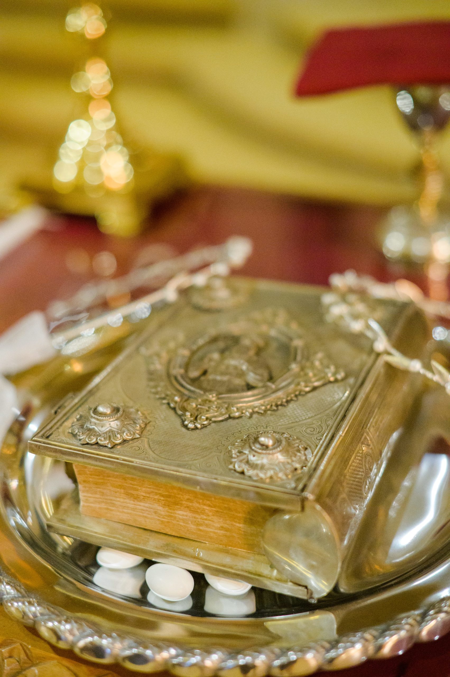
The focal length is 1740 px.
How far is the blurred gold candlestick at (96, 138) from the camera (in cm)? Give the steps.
Opposite edges: (100, 7), (102, 230)
Physical size ≈ 17.5 cm
Apparent size = √((102 − 100)² + (230 − 7)²) = 223 px
Distance = focal length × physical size / apparent size = 1740 × 17.5 / 223 = 136.5 cm
